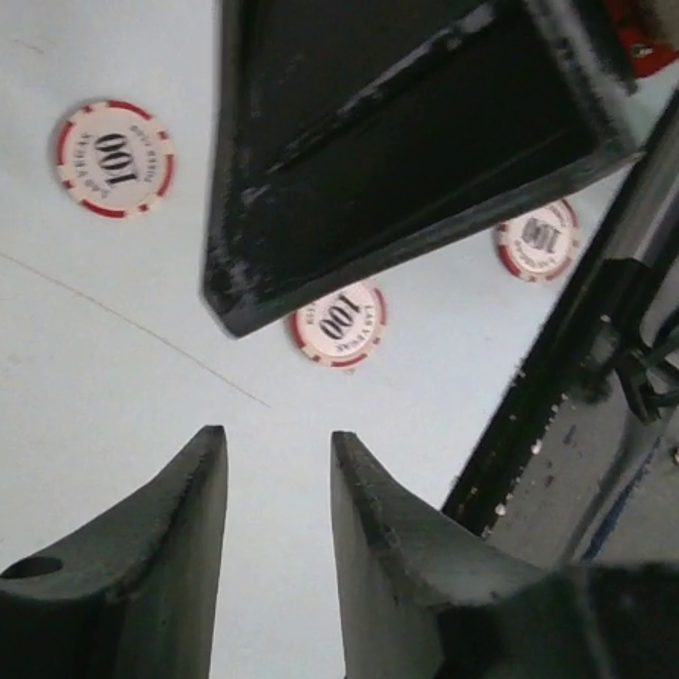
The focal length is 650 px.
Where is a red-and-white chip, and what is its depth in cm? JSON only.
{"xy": [114, 143], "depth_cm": 22.7}
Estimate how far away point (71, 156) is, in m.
0.224
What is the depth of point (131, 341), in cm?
24.1
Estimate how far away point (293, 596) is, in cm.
27.5
